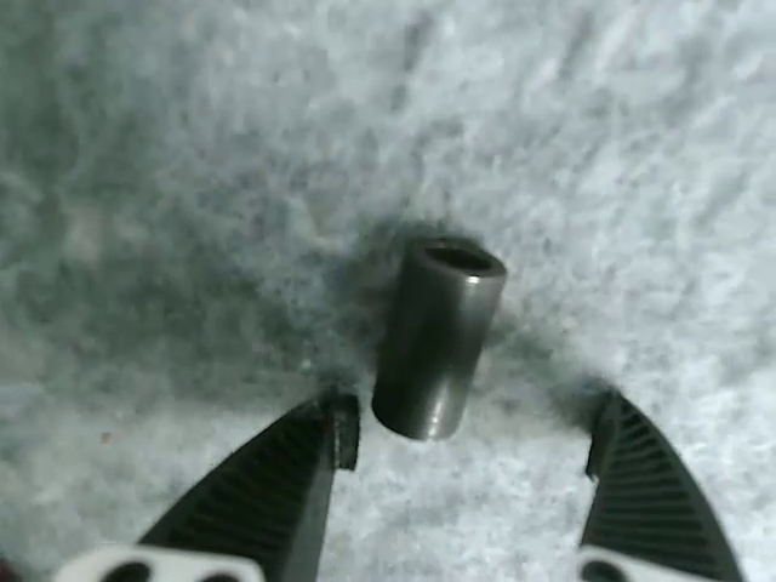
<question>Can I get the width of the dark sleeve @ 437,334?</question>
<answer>Around 1.9 centimeters.</answer>
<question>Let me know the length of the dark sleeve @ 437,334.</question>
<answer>Around 4.3 centimeters.</answer>
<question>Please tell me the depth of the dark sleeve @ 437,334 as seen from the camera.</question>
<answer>Around 10.4 centimeters.</answer>
